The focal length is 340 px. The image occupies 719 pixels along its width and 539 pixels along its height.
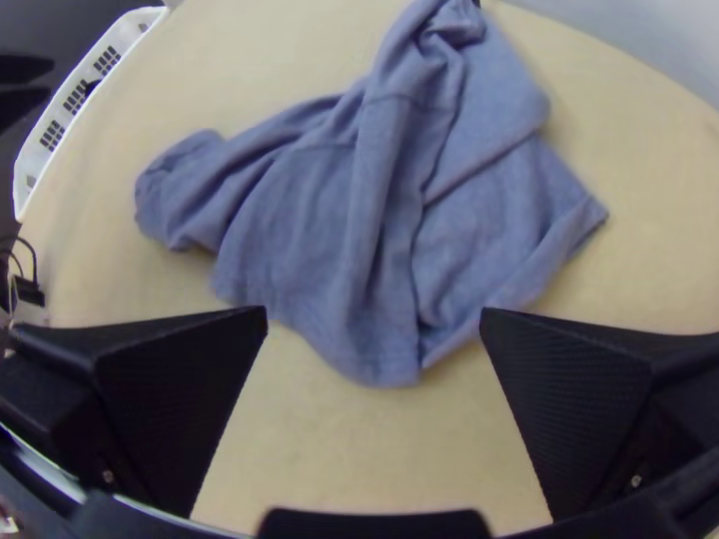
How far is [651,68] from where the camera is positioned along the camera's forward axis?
0.714 feet

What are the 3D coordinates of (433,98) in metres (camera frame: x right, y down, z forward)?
(0.054, -0.123, 0.223)

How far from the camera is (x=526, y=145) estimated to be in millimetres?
201

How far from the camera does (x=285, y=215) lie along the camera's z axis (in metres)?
0.229

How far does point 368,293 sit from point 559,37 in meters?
0.328

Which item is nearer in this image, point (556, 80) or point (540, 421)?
point (540, 421)

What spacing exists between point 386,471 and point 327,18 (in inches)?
18.17

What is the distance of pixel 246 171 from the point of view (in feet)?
0.760

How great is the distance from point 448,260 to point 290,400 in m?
0.149

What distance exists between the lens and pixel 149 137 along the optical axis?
1.168 ft

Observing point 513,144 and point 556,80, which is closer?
point 513,144

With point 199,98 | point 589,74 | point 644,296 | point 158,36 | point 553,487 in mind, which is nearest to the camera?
point 553,487

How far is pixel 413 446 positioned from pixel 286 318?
0.126 m

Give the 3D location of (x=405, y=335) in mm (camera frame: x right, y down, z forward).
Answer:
(29, 42, 213)

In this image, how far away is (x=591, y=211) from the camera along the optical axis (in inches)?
7.64

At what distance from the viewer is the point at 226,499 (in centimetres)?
22.4

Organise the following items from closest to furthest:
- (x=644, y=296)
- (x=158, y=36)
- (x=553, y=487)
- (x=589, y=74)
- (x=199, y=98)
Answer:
(x=553, y=487) → (x=644, y=296) → (x=589, y=74) → (x=199, y=98) → (x=158, y=36)

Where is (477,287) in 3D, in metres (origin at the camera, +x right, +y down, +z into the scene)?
(0.071, 0.012, 0.197)

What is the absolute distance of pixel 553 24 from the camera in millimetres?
257

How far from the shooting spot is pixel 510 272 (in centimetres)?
18.8

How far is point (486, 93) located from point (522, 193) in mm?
87

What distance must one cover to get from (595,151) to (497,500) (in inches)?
10.91
